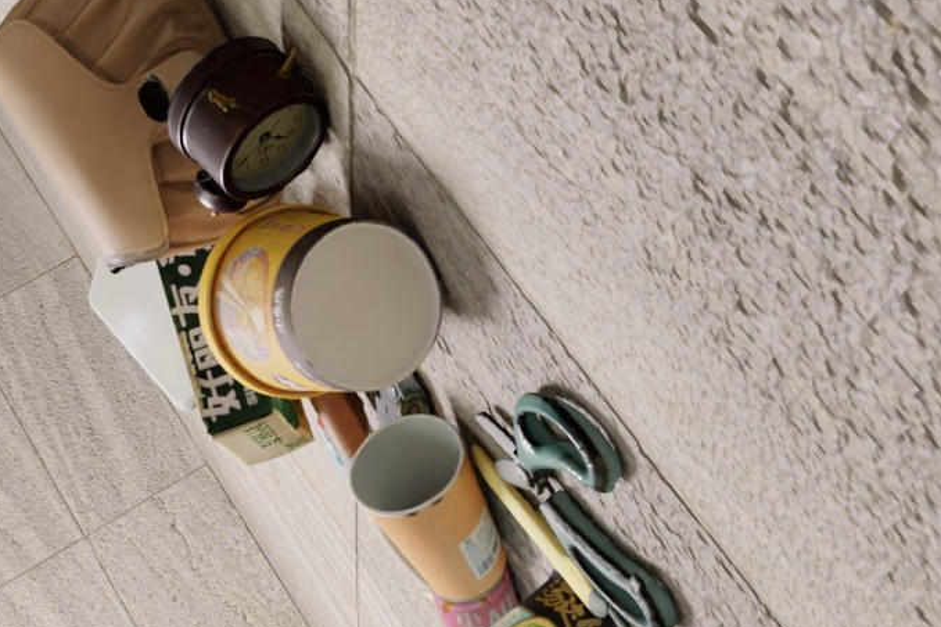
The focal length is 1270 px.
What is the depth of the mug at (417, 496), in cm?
84.4
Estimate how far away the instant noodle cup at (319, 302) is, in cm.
73.1
